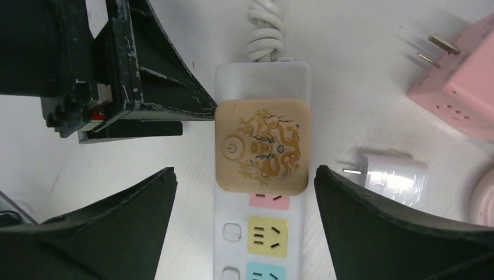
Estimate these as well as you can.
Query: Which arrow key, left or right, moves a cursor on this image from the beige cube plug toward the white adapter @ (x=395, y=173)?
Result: Right
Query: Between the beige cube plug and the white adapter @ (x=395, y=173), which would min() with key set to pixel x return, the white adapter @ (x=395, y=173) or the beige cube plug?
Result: The beige cube plug
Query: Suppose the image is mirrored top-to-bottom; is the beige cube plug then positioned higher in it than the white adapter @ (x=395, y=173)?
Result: No
